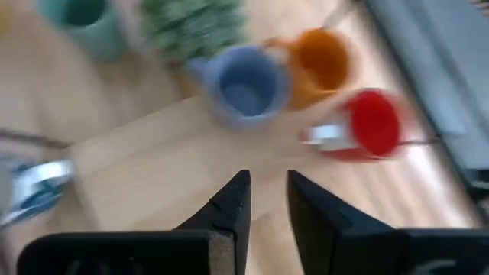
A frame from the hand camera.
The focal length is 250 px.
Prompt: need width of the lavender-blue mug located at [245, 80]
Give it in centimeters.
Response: around 9.0 cm

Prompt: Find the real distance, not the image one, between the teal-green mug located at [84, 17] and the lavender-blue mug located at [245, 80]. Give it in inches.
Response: around 9.6 in

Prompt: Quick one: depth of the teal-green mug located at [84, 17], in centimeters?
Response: around 34.6 cm

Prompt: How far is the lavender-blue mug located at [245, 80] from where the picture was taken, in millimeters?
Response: around 352 mm

